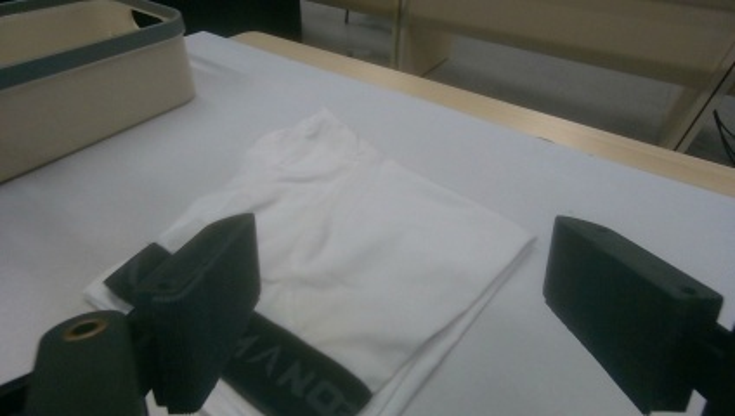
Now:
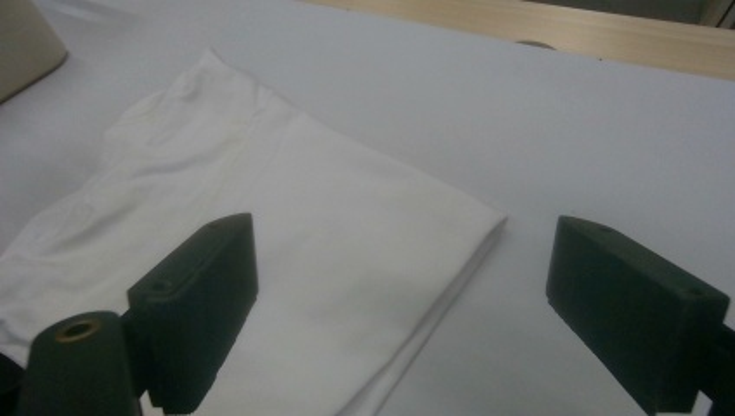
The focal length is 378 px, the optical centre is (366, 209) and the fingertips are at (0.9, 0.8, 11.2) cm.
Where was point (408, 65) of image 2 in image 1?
[460, 138]
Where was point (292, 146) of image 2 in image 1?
[386, 178]
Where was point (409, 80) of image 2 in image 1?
[462, 148]
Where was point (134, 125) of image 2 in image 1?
[268, 149]
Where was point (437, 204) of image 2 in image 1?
[488, 225]
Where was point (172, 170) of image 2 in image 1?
[301, 182]
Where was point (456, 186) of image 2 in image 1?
[500, 216]
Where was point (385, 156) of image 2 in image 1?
[449, 192]
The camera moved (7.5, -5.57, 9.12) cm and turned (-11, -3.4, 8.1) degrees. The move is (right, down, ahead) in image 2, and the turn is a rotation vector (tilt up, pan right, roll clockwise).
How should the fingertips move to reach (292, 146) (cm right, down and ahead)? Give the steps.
Match in image 1: (386, 178)
Lens distortion: small
Without the rotation = (386, 178) rotated by (11, 3.4, -8.1) degrees = (400, 98)
Shift in x = 400 - 292 = 108 px
Pixels from centre = 400 - 366 = 34 px
Depth = (focal length * move right - pixels from centre * move ahead) / shift = (378 * 7.5 - 34 * 9.12) / 108 = (2835 - 310.08) / 108 = 2524.92 / 108 = 23.4 cm
Right of the camera = (x - centre x) * depth / focal length = (292 - 366) * 23.4 / 378 = -4.6 cm
Down from the camera = (y - centre y) * depth / focal length = (146 - 209) * 23.4 / 378 = -3.9 cm
From the fingertips = (right, down, depth) - fingertips = (-4.6, -3.9, 23.4) - (0.9, 0.8, 11.2) = (-5.5, -4.7, 12.2) cm
Would closing now pinch that exact spot? no
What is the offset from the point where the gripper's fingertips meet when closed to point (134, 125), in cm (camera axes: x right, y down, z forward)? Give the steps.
Match in image 1: (268, 149)
Lens distortion: small
Without the rotation = (268, 149) rotated by (11, 3.4, -8.1) degrees = (275, 87)
Shift in x = 275 - 134 = 141 px
Pixels from centre = 275 - 366 = -91 px
Depth = (focal length * move right - pixels from centre * move ahead) / shift = (378 * 7.5 - (-91) * 9.12) / 141 = (2835 - (-829.92)) / 141 = 3664.92 / 141 = 26.0 cm
Right of the camera = (x - centre x) * depth / focal length = (134 - 366) * 26.0 / 378 = -16.0 cm
Down from the camera = (y - centre y) * depth / focal length = (125 - 209) * 26.0 / 378 = -5.8 cm
From the fingertips = (right, down, depth) - fingertips = (-16.0, -5.8, 26.0) - (0.9, 0.8, 11.2) = (-16.9, -6.6, 14.8) cm
Would closing now pinch that exact spot? no
